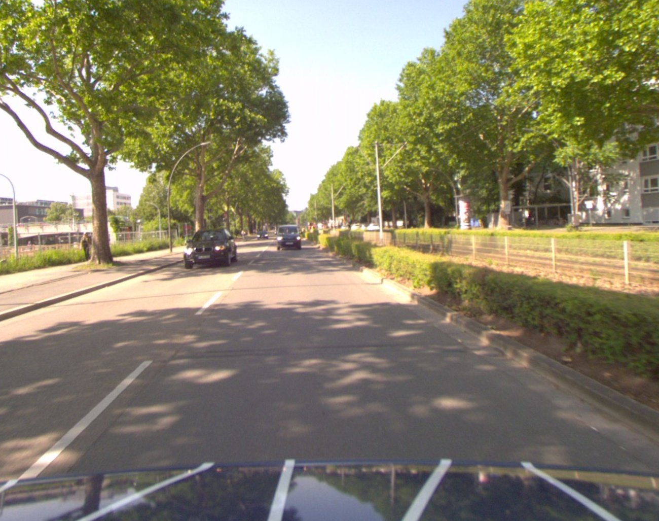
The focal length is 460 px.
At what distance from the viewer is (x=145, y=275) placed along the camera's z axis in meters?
18.8

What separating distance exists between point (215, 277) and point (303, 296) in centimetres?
644

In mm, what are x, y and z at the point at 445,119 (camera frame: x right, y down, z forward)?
(10417, -12996, 42824)

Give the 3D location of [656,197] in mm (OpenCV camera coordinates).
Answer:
(28859, -5757, 43712)

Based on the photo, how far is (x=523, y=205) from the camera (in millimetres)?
60345

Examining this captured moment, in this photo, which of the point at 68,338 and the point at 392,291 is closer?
the point at 68,338

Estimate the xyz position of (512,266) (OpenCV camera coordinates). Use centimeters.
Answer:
(568, 15, 1523)

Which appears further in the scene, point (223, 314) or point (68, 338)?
point (223, 314)

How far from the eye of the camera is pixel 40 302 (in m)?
11.5

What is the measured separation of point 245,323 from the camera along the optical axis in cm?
813

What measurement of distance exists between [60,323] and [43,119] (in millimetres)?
13086

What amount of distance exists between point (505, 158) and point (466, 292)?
46.6m

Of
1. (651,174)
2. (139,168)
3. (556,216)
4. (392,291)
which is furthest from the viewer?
(556,216)

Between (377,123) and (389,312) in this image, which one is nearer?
(389,312)

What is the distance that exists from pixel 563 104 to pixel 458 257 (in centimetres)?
1363

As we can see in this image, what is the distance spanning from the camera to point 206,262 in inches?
753

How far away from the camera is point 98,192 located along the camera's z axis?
20.6 m

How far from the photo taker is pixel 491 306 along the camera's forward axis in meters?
6.76

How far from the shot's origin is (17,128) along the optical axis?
19.6m

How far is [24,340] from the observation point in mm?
7671

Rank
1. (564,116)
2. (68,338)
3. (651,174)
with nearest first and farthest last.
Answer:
(68,338)
(564,116)
(651,174)

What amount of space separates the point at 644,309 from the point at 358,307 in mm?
4858

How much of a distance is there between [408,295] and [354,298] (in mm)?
1261
